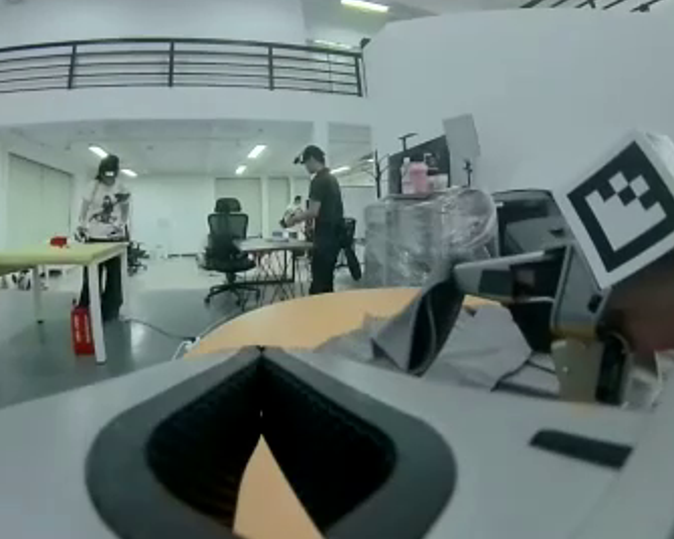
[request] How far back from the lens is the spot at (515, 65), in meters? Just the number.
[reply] 2.260
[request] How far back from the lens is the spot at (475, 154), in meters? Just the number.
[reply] 2.536
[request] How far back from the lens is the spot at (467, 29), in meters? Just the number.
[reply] 2.541
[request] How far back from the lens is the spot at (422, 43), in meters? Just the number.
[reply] 3.114
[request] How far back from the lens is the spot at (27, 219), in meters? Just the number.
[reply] 3.913
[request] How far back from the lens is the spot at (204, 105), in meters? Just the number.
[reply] 3.418
